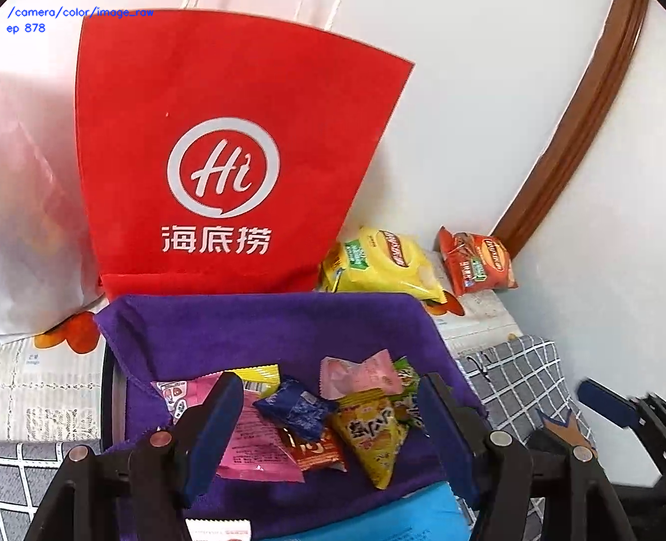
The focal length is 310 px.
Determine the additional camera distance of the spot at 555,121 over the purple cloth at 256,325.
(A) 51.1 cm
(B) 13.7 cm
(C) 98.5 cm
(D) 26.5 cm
(B)

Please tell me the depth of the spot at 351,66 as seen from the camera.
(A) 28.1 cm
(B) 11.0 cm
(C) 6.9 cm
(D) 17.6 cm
(D)

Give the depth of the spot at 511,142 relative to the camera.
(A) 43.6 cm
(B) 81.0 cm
(A)

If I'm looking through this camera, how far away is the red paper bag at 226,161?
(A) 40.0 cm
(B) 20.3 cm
(B)

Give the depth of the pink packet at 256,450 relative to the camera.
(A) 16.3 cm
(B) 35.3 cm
(A)

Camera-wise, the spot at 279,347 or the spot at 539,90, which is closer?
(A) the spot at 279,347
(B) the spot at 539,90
(A)

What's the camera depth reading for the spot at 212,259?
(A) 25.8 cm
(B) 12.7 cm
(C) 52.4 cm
(A)

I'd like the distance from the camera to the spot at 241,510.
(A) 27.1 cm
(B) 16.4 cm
(B)

